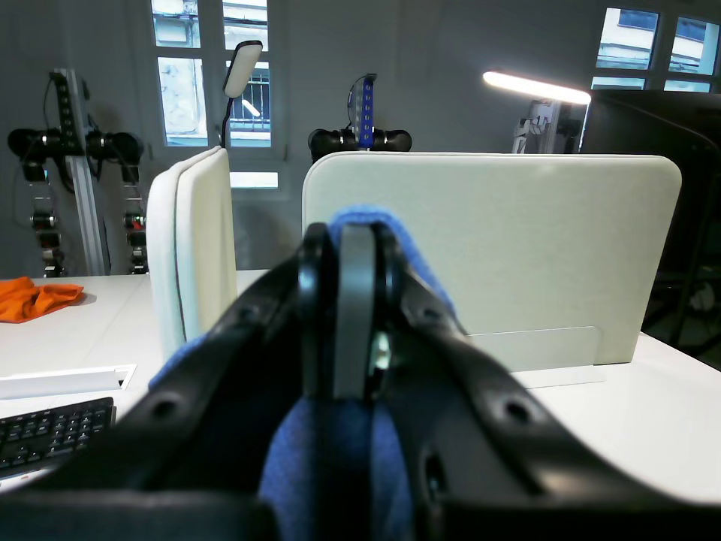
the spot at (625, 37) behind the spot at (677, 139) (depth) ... 1.53 metres.
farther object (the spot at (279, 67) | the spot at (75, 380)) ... The spot at (279, 67).
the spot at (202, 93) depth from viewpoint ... 2.42 metres.
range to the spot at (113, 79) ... 2.25 metres.
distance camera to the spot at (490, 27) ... 2.51 metres.
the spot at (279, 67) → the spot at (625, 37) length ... 2.23 metres.
